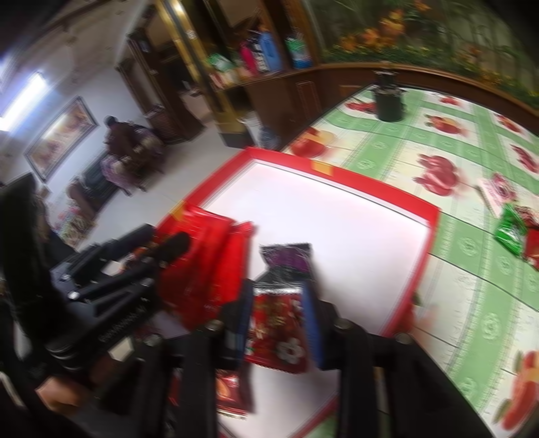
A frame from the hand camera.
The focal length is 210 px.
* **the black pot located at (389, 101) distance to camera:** 11 in
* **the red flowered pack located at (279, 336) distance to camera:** 5 in
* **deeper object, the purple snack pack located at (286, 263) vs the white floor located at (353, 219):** the white floor
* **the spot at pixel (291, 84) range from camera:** 45 in
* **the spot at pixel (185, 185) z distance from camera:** 83 in
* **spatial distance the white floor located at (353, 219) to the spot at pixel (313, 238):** 2 in
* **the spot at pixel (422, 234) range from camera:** 6 in
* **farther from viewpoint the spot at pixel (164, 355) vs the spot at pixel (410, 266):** the spot at pixel (410, 266)
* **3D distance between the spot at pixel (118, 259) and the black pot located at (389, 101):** 18 in
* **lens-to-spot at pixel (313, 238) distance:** 8 in
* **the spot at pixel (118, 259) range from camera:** 6 in
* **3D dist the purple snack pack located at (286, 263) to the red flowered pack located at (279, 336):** 2 in
